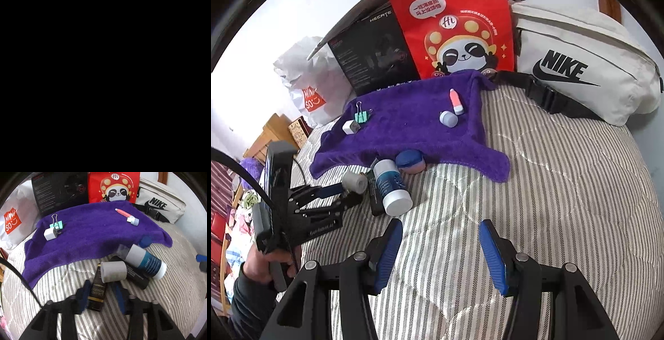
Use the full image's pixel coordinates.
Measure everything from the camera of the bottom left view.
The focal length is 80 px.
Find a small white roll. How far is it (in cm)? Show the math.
Location: (113, 272)
Edge pixels: (113, 261), (114, 281)
Apparent span = sqrt((114 - 113)^2 + (281 - 261)^2) = 20 px
True span: about 2.7 cm
Distance from the camera = focal length * true span / apparent span = 80 * 2.7 / 20 = 10.8 cm
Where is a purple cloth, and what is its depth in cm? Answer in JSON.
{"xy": [90, 234], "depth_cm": 18.1}
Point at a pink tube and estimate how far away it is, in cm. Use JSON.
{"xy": [123, 213], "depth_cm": 23.4}
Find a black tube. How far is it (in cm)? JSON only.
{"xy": [136, 276], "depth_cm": 12.1}
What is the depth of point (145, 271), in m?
0.121
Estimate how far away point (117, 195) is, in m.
0.242
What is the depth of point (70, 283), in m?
0.125
